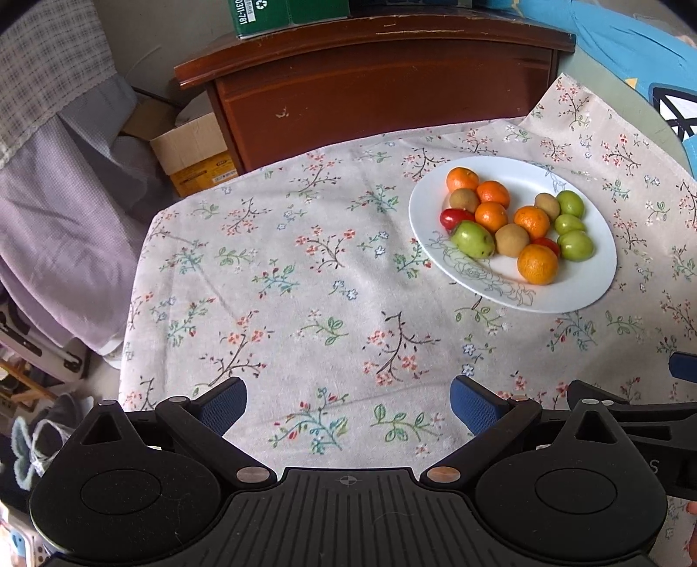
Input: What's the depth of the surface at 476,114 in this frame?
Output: 36.0 cm
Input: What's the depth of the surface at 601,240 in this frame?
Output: 23.8 cm
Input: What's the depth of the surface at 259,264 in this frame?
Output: 28.6 cm
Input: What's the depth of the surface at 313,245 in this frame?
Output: 29.1 cm
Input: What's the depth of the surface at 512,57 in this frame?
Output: 28.8 cm
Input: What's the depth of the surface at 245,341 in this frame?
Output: 24.1 cm
